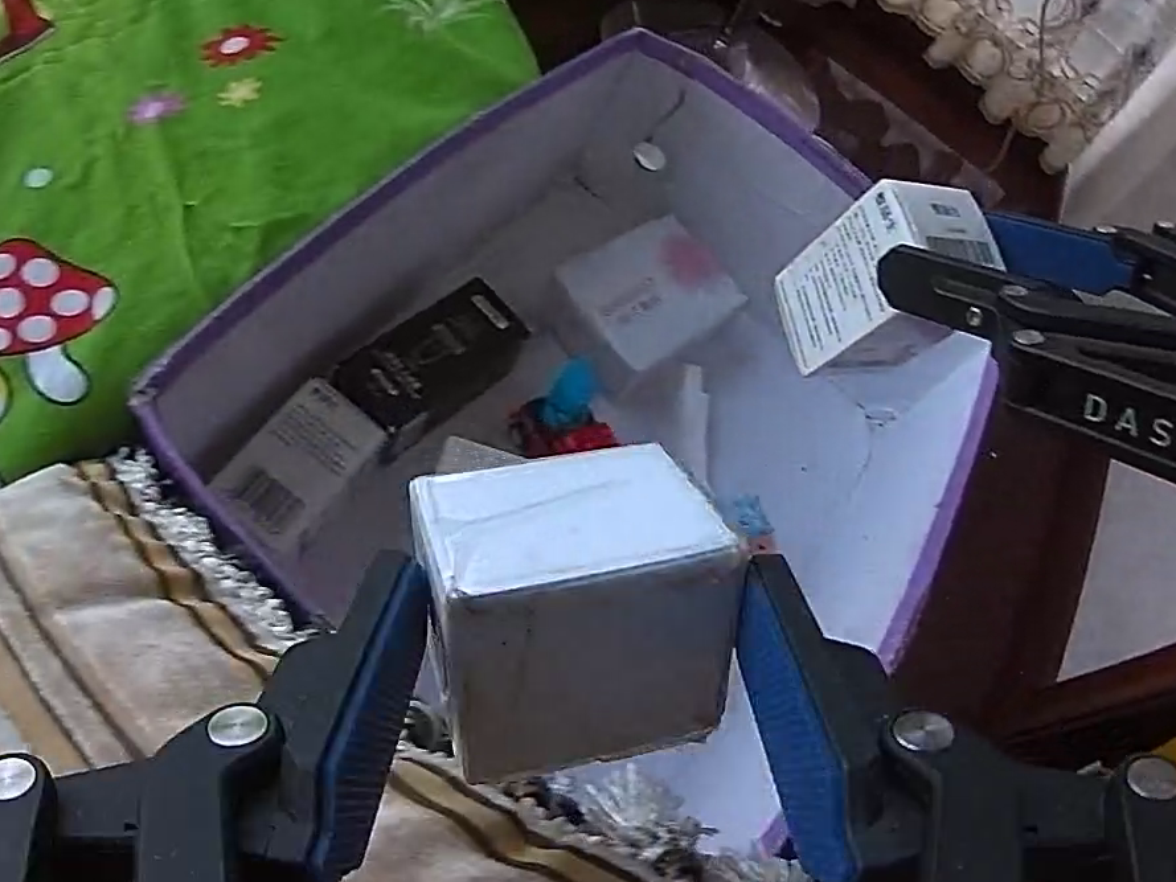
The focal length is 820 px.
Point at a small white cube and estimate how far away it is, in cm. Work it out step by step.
Position in the image: (586, 579)
Opposite edges: (440, 634), (744, 573)
Span in the image = √((744 − 440)² + (634 − 573)²) = 310 px
Real span ≈ 4.3 cm
Distance = focal length × real span / span in the image = 820 × 4.3 / 310 = 11.4 cm
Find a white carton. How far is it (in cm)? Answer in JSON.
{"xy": [836, 318], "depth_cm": 24.7}
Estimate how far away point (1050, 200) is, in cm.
150.2
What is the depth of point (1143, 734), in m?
0.724
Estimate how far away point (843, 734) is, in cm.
7.5
